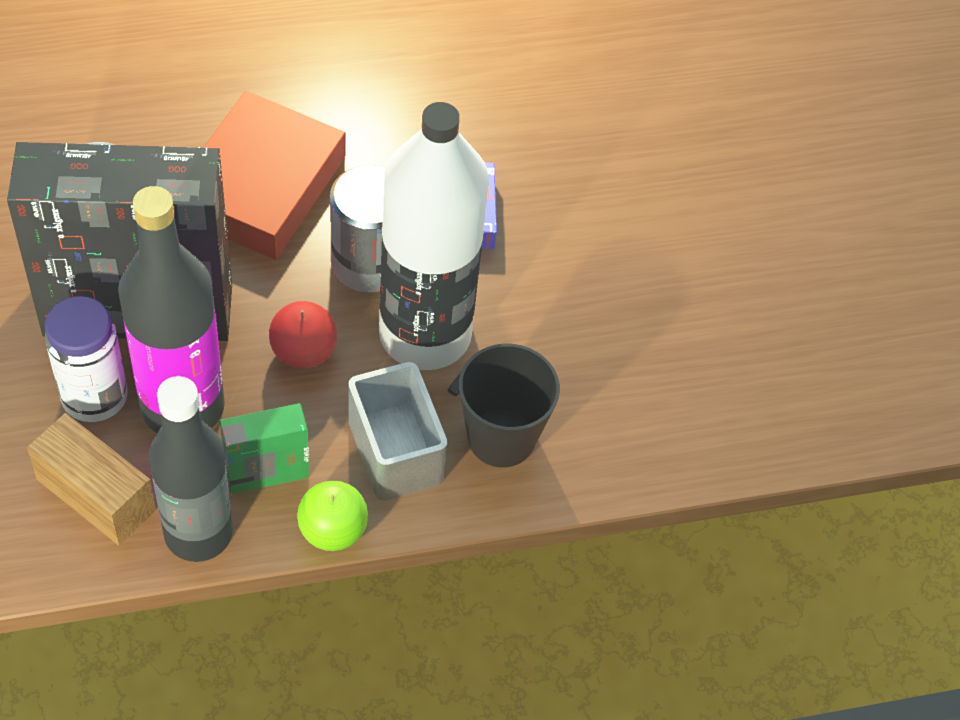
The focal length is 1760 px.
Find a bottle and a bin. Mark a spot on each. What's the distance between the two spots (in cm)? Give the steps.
Bottle: at (189, 476), depth ≈ 140.1 cm
Bin: at (397, 431), depth ≈ 160.2 cm
Offset across the image ≈ 15.8 cm
Depth offset = 160.2 − 140.1 = 20.1 cm
Distance = √(offset across the image² + depth offset²) = √(15.8² + 20.1²) = 25.6 cm
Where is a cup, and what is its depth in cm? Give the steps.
Location: (507, 401)
Edge pixels: (501, 344), (522, 461)
Span in the image = √((522 − 501)² + (461 − 344)²) = 119 px
Physical span ≈ 10.7 cm
Distance from the camera = focal length × physical span ÷ span in the image = 1760 × 10.7 ÷ 119 = 158.3 cm
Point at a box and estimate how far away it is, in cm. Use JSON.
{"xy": [265, 448], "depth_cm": 150.8}
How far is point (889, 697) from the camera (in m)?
2.270
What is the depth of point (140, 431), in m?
1.588
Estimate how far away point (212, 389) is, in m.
1.547
